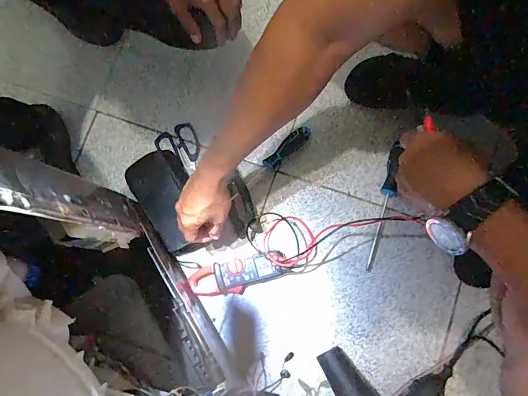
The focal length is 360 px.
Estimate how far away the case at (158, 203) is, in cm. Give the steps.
Edges: (143, 156), (200, 247)
True size ~ 20.3 cm
Size in the image = sqrt((200 - 143)**2 + (247 - 156)**2) = 107 px
Distance from the camera = focal length * true size / size in the image = 360 * 20.3 / 107 = 68.3 cm
